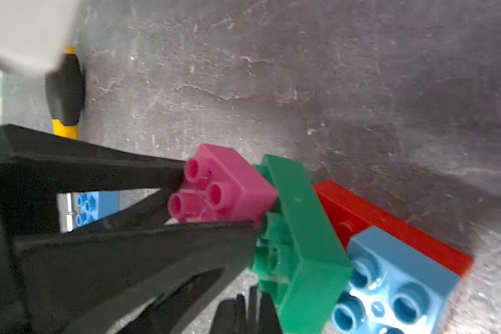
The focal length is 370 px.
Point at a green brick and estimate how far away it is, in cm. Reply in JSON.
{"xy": [301, 265], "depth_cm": 11.7}
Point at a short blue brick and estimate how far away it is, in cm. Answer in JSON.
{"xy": [397, 299], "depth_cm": 11.9}
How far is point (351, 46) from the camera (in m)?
0.168
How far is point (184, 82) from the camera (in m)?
0.252
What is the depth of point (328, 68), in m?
0.176
